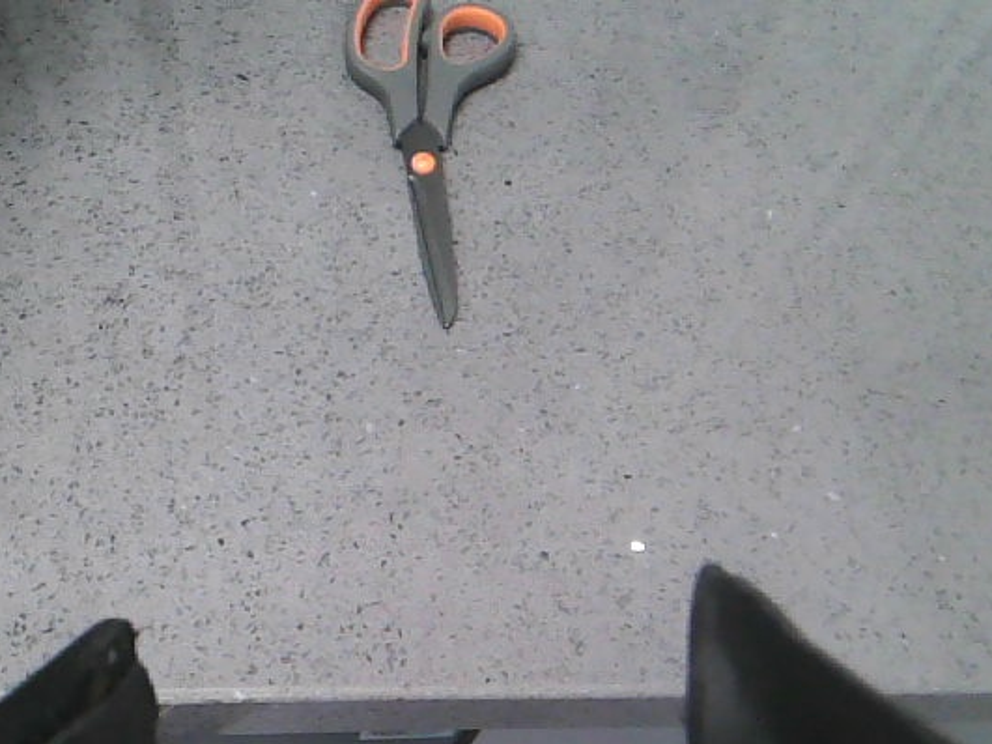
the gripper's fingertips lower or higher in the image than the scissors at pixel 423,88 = lower
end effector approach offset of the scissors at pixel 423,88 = 33.6 centimeters
